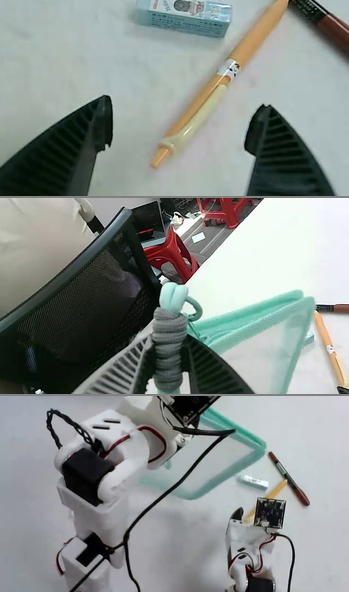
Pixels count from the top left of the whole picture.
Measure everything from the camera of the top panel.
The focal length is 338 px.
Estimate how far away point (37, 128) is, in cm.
17.5
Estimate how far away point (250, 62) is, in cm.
19.3
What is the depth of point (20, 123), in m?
0.177
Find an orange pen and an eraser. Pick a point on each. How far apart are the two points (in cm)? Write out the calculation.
Orange pen: pixel (224, 78), depth ≈ 18.1 cm
Eraser: pixel (184, 13), depth ≈ 19.4 cm
Difference in the image plane ≈ 4.1 cm
Depth difference = 19.4 − 18.1 = 1.3 cm
Total distance = √(difference in the image plane² + depth difference²) = √(4.1² + 1.3²) = 4.3 cm
